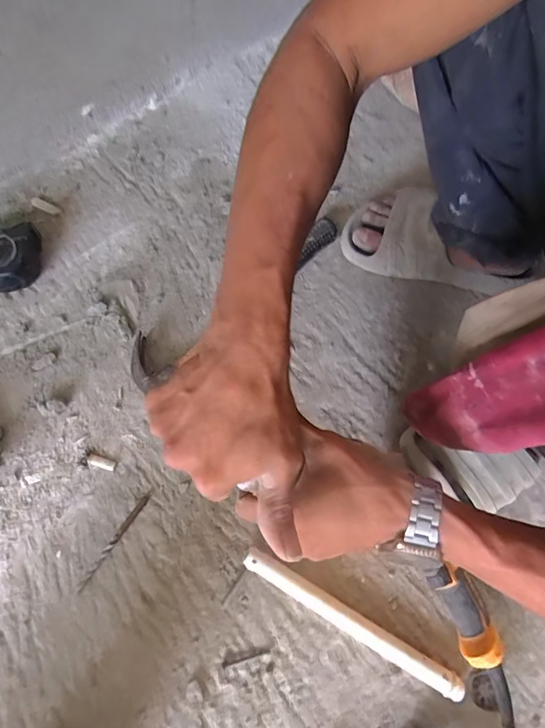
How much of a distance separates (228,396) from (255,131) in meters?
0.18

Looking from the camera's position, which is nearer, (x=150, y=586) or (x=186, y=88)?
(x=150, y=586)

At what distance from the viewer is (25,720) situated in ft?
1.34

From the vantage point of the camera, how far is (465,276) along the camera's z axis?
54.3cm

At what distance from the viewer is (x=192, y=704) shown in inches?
16.24

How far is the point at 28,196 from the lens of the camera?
59.3 centimetres

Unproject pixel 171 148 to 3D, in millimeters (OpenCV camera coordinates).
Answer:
(-147, -312, 614)

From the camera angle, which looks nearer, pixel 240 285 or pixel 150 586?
pixel 240 285

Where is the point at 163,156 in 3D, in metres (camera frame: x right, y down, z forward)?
(-0.156, -0.299, 0.610)

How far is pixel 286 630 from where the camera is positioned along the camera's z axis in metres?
0.44

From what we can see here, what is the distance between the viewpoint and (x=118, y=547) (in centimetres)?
45.9

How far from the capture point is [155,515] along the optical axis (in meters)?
0.47

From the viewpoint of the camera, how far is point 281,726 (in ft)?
1.35

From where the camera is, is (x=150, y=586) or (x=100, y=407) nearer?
(x=150, y=586)

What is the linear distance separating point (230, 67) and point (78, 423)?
0.58 m

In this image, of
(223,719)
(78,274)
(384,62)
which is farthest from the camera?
(78,274)

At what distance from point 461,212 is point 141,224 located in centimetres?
40.0

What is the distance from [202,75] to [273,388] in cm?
60.7

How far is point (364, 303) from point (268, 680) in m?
0.43

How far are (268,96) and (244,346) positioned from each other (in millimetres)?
166

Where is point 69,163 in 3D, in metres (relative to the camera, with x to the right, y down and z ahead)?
(-0.292, -0.288, 0.609)

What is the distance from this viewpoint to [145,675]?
1.386ft

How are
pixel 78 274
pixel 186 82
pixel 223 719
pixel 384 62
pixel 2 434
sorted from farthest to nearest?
1. pixel 186 82
2. pixel 78 274
3. pixel 2 434
4. pixel 223 719
5. pixel 384 62
